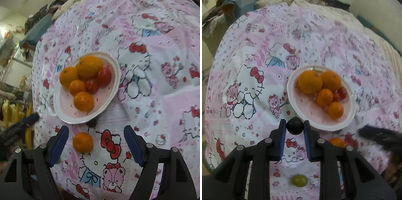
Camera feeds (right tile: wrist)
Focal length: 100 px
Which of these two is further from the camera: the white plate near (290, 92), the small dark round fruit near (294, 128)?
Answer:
white plate
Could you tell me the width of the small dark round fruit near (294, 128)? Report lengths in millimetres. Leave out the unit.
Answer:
21
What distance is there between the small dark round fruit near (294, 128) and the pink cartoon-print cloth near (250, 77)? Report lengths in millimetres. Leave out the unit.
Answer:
171
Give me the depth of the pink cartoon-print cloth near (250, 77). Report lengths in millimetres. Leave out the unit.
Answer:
211
